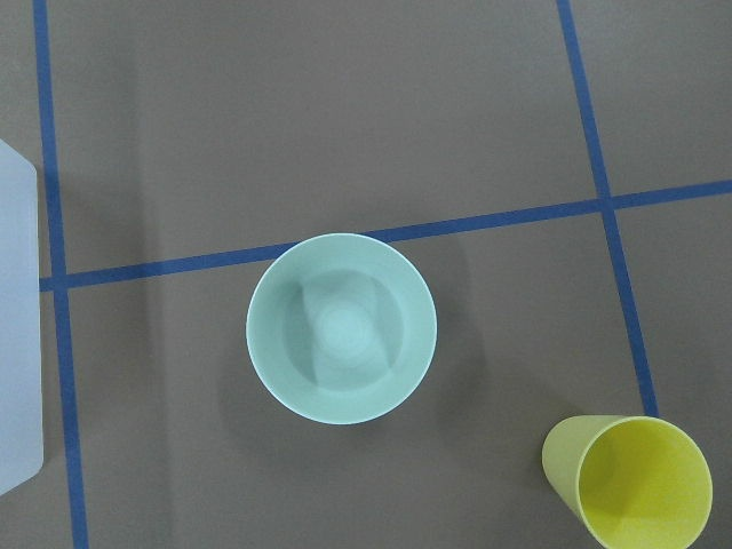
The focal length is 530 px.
the bowl at 341,319 width across: 11.7 cm
Euclidean the yellow cup at 631,475–the bowl at 341,319: 21.5 cm
